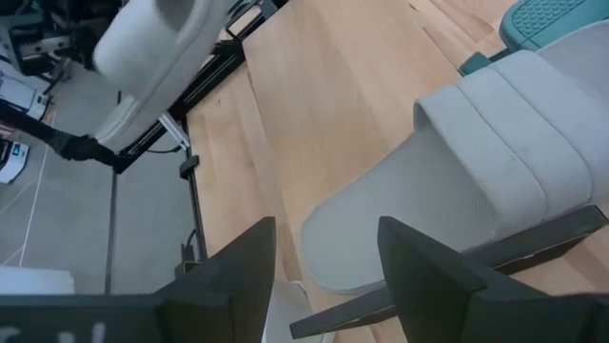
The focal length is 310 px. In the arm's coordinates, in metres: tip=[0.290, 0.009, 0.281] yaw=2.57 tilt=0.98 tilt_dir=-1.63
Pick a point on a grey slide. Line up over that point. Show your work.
Grey slide: pixel (498, 166)
Where the gripper would land: (437, 272)
Offset right in the image: about 0.053 m
Offset up in the image: about 0.043 m
Image right, in the arm's axes = (cos(yaw), sin(yaw)) = (cos(2.57), sin(2.57)) = (-0.841, 0.541)
Image up, in the arm's axes = (-sin(yaw), cos(yaw)) = (-0.541, -0.841)
Move = offset right * image right + offset up * image up = 0.053 * (-0.841, 0.541) + 0.043 * (-0.541, -0.841) = (-0.068, -0.007) m
New position = tip + move = (0.290, 0.009) + (-0.068, -0.007) = (0.222, 0.002) m
Distance to move = sqrt((-0.068)^2 + (-0.007)^2) = 0.068 m
Lined up before the move (within 0.02 m)? 0.068 >= 0.02, so no
